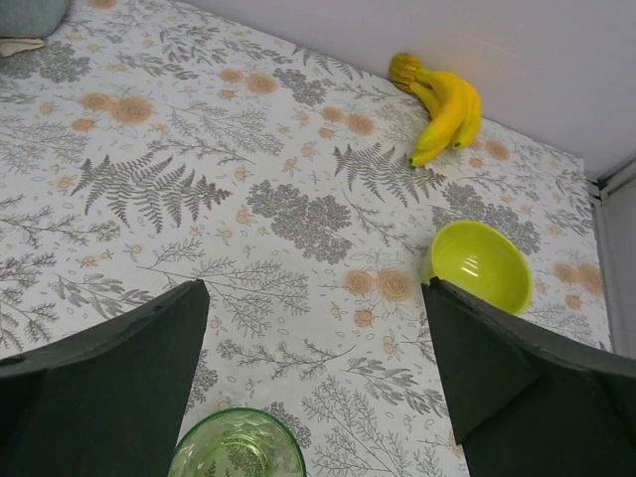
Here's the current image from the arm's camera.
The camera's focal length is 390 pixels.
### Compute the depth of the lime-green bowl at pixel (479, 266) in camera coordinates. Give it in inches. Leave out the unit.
16.5

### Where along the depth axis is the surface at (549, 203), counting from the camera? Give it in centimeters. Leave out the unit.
54.1

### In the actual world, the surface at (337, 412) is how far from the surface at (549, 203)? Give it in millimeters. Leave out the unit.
422

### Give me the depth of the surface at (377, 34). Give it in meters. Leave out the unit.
0.551

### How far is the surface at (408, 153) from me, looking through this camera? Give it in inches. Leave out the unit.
20.6

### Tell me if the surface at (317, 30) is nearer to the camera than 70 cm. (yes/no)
Yes

